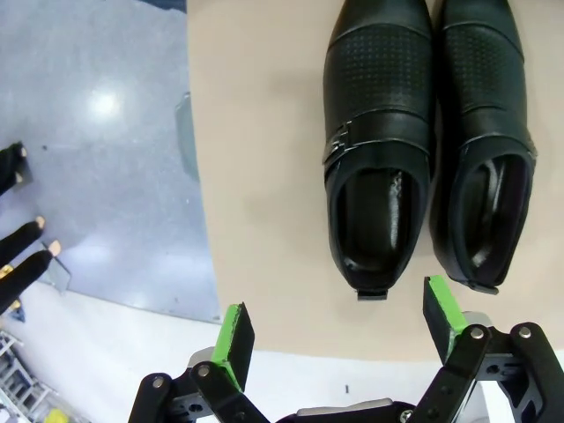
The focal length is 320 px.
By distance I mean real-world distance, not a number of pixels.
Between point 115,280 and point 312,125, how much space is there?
1884 millimetres

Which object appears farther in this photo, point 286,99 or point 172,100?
point 172,100

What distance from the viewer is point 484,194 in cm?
23.1

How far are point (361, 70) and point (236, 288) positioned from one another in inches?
11.03

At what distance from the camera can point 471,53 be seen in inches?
7.35

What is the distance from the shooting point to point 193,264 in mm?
1557

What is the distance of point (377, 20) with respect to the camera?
20.0cm

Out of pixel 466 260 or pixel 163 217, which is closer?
pixel 466 260

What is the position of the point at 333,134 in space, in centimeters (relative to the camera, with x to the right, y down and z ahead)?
(3.7, -6.1, 23.0)

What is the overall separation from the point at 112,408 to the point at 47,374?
3.873ft

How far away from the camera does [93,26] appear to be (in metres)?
1.143

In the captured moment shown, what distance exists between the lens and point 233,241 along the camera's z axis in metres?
0.353

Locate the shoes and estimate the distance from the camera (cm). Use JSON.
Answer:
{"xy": [380, 158], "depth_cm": 18.9}

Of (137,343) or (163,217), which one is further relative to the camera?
(137,343)

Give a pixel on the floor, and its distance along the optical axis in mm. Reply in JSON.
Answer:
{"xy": [98, 132], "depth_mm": 1369}

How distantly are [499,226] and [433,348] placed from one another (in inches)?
8.31

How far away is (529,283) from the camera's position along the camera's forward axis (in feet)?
0.979

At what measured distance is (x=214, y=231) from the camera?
0.354 m

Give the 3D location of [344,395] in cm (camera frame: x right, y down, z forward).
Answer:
(37.7, 111.2, 175.6)
